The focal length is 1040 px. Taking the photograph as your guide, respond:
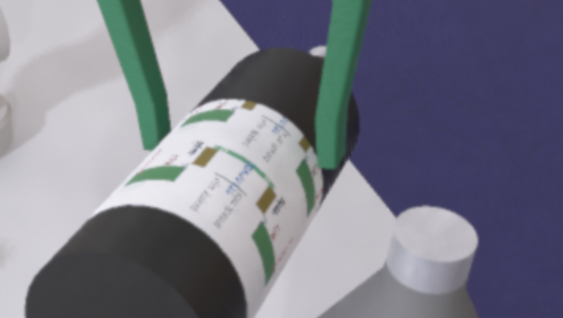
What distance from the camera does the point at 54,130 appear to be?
92.6cm

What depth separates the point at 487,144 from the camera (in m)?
2.21

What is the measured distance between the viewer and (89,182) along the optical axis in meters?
0.87

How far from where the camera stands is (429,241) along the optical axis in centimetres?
38.0
